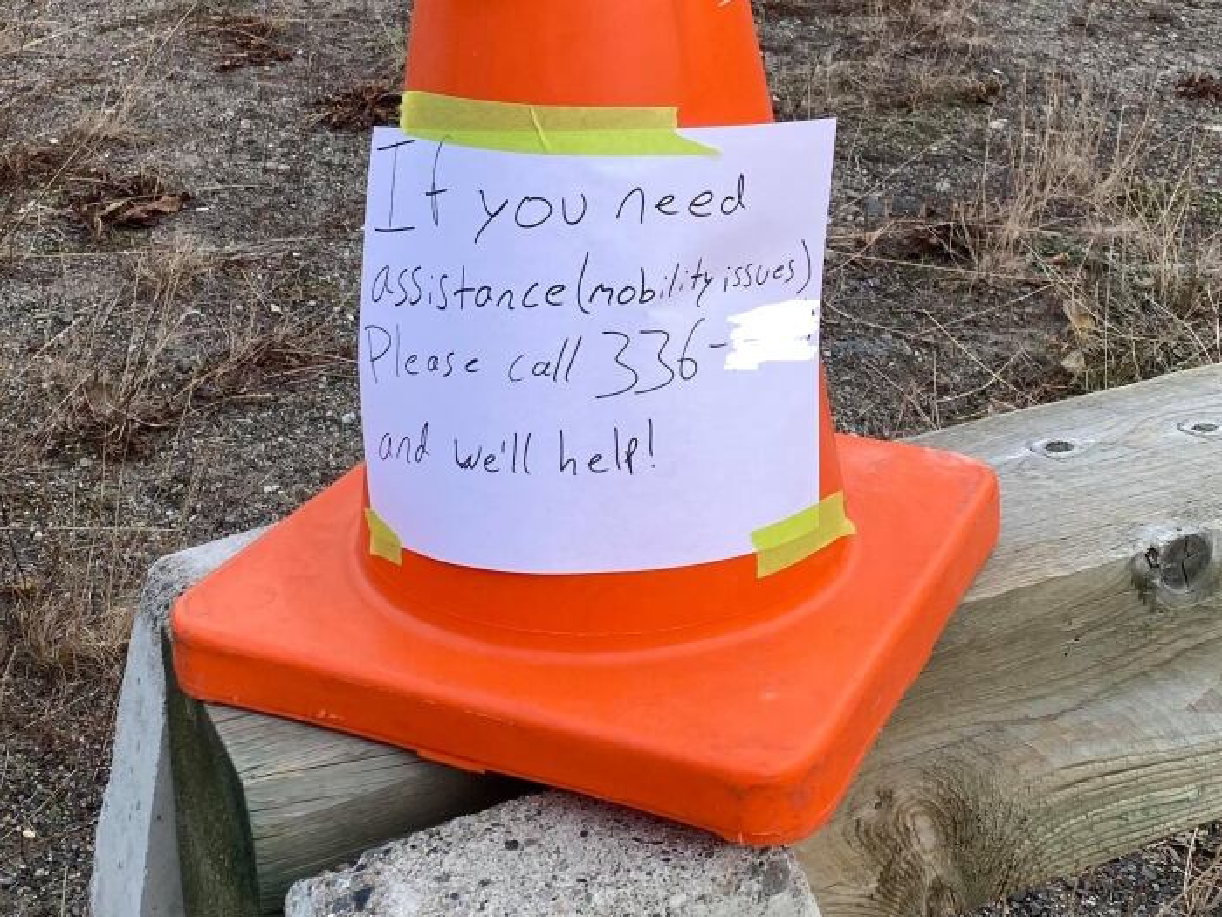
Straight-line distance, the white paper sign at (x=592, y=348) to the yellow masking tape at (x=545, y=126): 0.108 meters.
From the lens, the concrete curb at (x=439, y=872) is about 0.924 meters away.
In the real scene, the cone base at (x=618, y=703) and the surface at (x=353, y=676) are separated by 0.133 meters, point to point.
